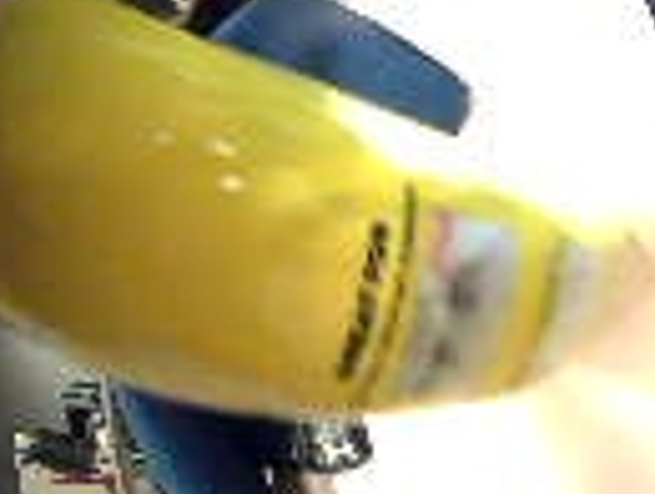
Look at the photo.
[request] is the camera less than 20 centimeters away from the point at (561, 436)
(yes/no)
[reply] Yes.
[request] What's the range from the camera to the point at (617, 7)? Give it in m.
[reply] ~0.078 meters.
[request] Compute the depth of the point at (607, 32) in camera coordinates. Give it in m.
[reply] ~0.082 meters.
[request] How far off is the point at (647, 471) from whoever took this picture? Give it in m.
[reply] ~0.073 meters.
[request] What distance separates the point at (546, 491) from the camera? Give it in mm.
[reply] ~104 millimeters.
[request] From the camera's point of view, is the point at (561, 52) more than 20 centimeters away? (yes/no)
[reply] No.
